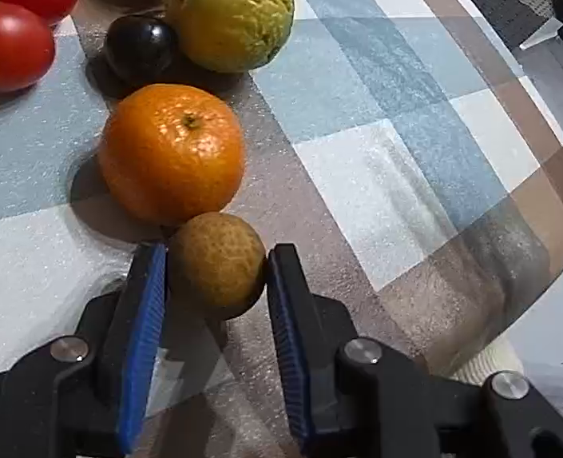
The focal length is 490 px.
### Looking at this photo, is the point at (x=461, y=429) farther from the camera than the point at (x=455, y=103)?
nope

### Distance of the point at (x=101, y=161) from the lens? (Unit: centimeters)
12.7 centimetres

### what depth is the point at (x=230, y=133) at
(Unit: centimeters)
13.5 centimetres

